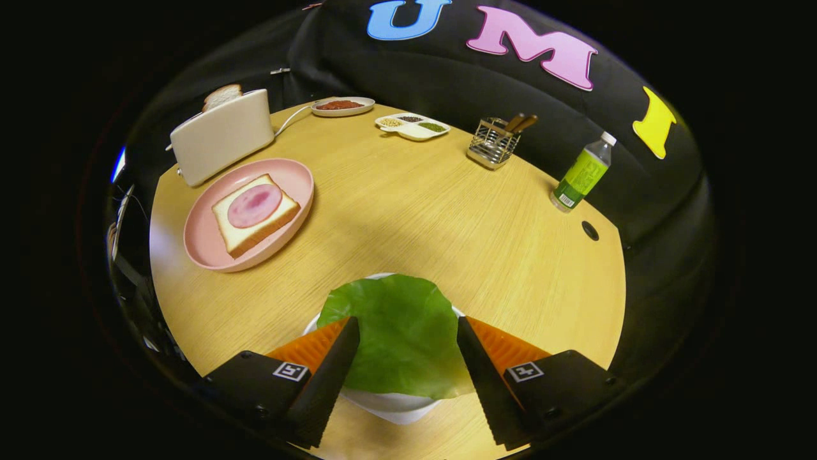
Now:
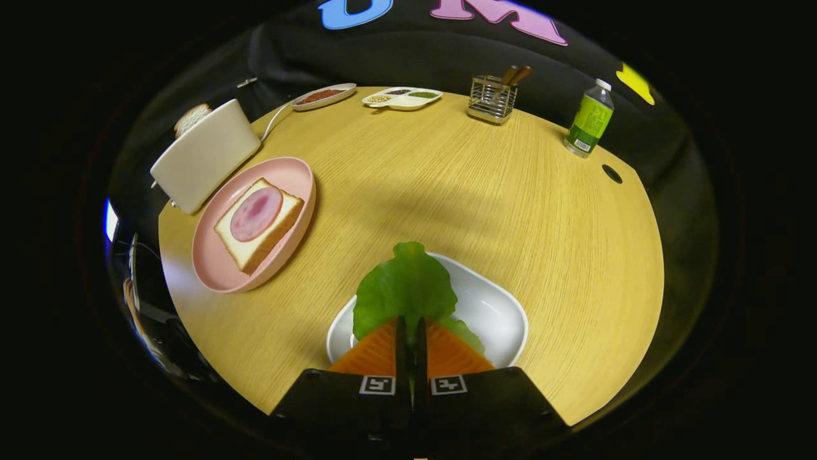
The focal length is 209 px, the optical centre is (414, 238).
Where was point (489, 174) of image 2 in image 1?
[468, 215]
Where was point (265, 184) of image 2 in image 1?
[269, 181]
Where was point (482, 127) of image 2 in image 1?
[476, 170]
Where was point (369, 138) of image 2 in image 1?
[372, 161]
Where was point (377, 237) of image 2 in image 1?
[356, 253]
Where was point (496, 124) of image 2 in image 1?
[490, 169]
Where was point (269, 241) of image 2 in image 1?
[260, 233]
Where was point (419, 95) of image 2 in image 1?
[428, 126]
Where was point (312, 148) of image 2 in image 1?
[319, 157]
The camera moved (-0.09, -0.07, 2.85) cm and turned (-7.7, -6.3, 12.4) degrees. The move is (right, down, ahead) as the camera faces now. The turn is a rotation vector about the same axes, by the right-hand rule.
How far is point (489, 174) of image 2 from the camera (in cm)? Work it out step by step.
In image 1: (468, 215)
Lens distortion: too large to triangulate
Depth by eye: about 23.4 cm
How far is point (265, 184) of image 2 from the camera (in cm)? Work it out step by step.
In image 1: (269, 181)
Lens distortion: too large to triangulate
Depth by eye: about 20.7 cm
